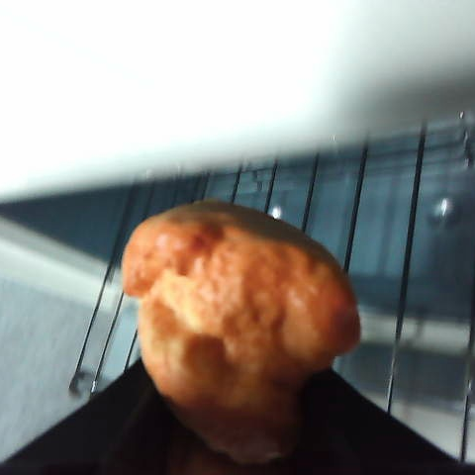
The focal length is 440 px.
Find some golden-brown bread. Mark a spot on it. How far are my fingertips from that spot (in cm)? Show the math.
Where the fingertips would meet: at (229, 343), depth ≈ 12.3 cm
Golden-brown bread: at (247, 311), depth ≈ 7.9 cm
Ahead = object depth − fingertip depth = 7.9 − 12.3 = -4.4 cm
Right of the fingertips ≈ 0.3 cm
Down from the fingertips ≈ -1.6 cm
Straight-line distance = √(ahead² + right² + down²) = √((-4.4)² + 0.3² + (-1.6)²) = 4.7 cm
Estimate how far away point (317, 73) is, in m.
0.084
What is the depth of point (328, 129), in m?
0.092
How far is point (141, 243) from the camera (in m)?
0.088
